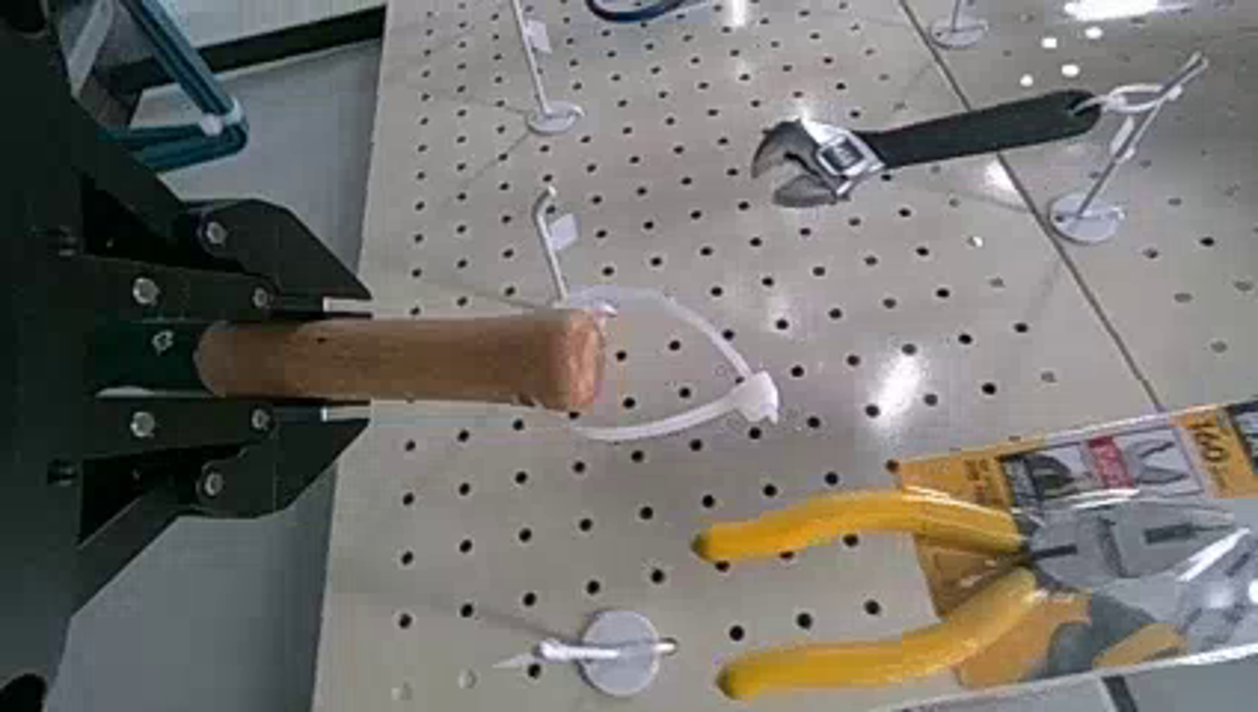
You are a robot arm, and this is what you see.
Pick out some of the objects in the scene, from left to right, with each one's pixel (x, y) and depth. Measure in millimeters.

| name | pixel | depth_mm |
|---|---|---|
| white pegboard hook | [550, 117] | 447 |
| white pegboard hook | [618, 654] | 265 |
| white pegboard hook | [1084, 218] | 348 |
| yellow handled pliers | [1093, 544] | 189 |

